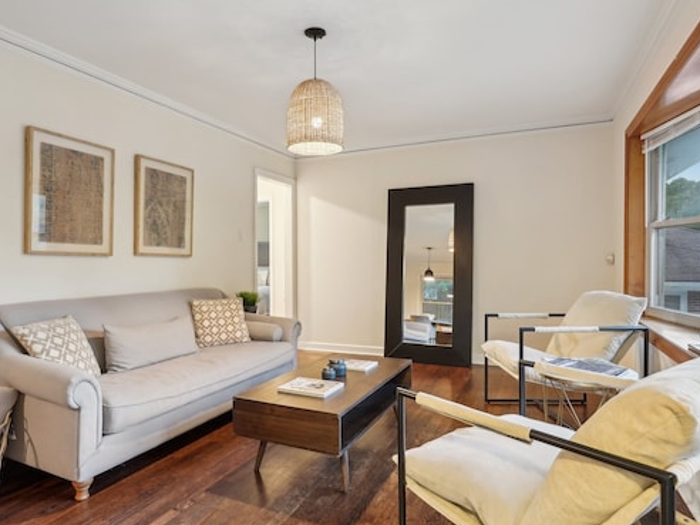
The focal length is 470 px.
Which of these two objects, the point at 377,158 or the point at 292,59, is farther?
the point at 377,158

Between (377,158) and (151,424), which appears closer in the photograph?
(151,424)

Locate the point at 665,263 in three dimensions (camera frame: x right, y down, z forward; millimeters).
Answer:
(2183, 6, 3414)

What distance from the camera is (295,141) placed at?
2637 mm

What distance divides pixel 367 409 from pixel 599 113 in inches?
137

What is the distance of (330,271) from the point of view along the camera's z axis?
18.0 ft

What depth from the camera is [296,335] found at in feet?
12.8

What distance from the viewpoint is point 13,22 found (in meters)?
2.43

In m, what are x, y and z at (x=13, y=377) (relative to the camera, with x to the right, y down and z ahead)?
(-1.63, 0.56, 2.16)

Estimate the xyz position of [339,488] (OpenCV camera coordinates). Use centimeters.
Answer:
(-6, 110, 228)

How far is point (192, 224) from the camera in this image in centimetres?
403

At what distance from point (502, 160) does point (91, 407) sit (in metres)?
4.21

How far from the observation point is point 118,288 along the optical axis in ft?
10.9

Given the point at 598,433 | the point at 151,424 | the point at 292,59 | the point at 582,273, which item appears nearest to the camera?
the point at 598,433

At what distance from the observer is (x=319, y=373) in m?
2.83

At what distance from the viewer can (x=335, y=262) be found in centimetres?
546

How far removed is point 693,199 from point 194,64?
10.7ft

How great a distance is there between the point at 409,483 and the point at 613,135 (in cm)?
406

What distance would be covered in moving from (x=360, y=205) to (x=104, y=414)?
145 inches

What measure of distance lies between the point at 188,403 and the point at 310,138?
1.67 m

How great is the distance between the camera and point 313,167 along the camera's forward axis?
5.56 meters

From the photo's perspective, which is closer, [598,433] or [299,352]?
[598,433]

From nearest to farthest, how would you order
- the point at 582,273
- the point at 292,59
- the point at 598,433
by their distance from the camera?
1. the point at 598,433
2. the point at 292,59
3. the point at 582,273
